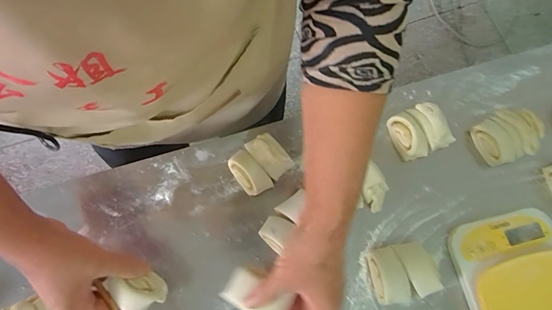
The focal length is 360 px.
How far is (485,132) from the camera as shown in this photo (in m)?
0.518

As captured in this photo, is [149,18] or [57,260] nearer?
[149,18]

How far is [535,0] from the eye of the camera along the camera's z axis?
1549 mm

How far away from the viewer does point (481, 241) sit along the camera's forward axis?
0.489 meters

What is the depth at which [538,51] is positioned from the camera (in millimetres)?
599

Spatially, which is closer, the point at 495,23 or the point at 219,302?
the point at 219,302

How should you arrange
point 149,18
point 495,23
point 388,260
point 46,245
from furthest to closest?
point 495,23 → point 388,260 → point 46,245 → point 149,18

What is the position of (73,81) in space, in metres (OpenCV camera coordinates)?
(-0.105, -0.038, 0.184)

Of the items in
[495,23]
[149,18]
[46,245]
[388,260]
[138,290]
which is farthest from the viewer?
[495,23]

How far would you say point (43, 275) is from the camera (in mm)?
336

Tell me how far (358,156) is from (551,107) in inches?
18.02

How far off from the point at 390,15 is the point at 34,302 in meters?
0.508

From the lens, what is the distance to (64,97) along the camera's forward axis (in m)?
0.201

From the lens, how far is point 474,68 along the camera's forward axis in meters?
0.580

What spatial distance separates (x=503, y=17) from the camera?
147.6 centimetres

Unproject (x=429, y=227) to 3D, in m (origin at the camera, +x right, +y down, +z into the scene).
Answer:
(0.215, 0.102, 0.506)

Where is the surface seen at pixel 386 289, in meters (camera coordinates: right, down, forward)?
(0.139, 0.169, 0.453)

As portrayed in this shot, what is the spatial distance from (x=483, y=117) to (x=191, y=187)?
446 millimetres

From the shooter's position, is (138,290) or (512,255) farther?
(512,255)

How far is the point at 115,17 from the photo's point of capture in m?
0.157

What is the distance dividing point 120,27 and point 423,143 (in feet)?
1.468

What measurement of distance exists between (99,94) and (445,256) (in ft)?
1.568

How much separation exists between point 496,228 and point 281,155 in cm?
31.2
